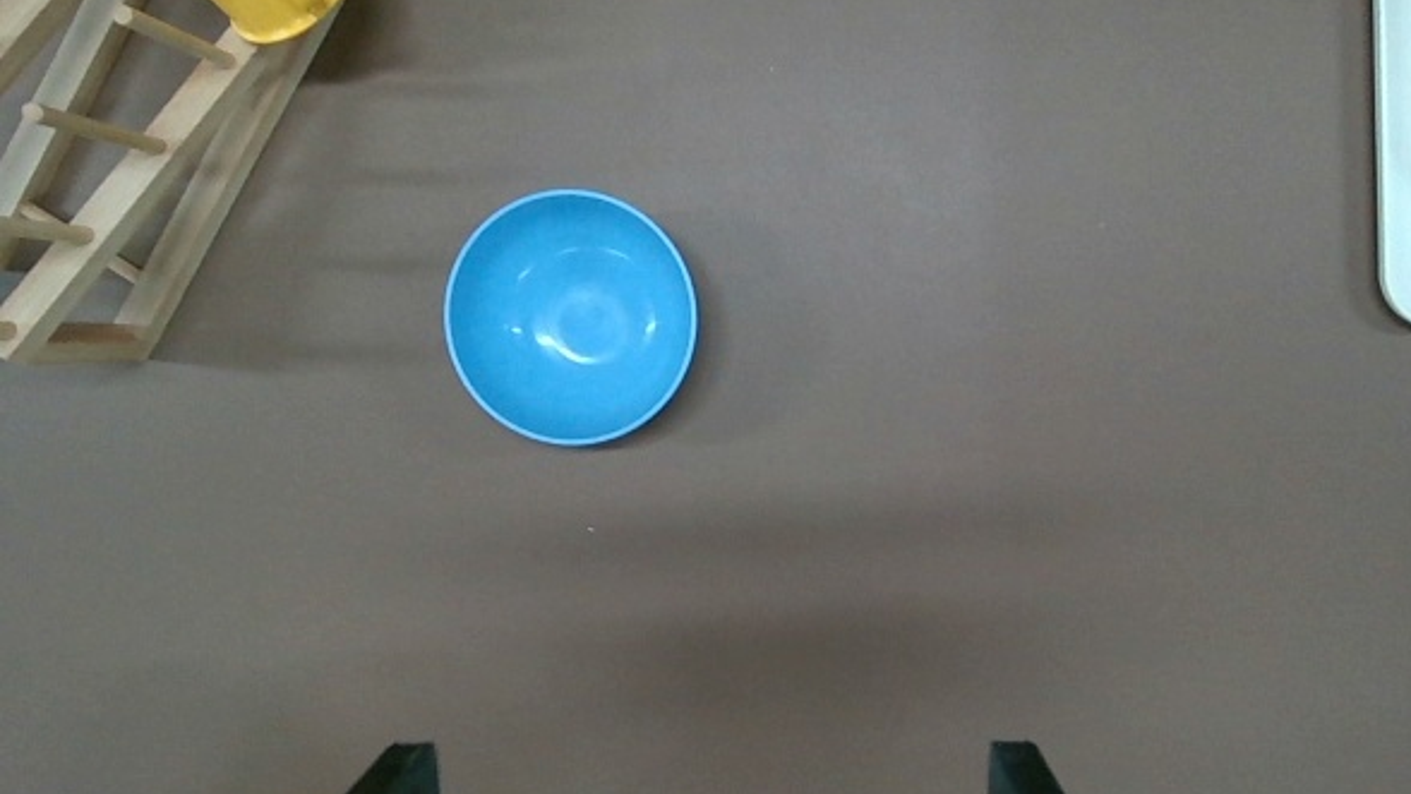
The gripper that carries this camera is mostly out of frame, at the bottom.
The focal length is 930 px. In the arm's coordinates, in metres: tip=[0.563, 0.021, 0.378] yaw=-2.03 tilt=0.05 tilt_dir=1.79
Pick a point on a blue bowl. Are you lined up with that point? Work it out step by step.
Blue bowl: pixel (574, 315)
Where the gripper would land: (786, 438)
Gap right in the picture ≈ -0.121 m
Gap up in the picture ≈ 0.073 m
Picture right, in the arm's axes = (cos(yaw), sin(yaw)) = (cos(-2.03), sin(-2.03)) = (-0.443, -0.896)
Picture up, in the arm's axes = (-sin(yaw), cos(yaw)) = (0.896, -0.443)
Move = gap right · picture right + gap up · picture up = -0.121 · (-0.443, -0.896) + 0.073 · (0.896, -0.443) = (0.119, 0.076) m
Goal = tip + move = (0.563, 0.021) + (0.119, 0.076) = (0.682, 0.097) m
Distance to move = √(0.119² + 0.076²) = 0.141 m
Lined up (within 0.02 m)? 0.141 ≥ 0.02, so no
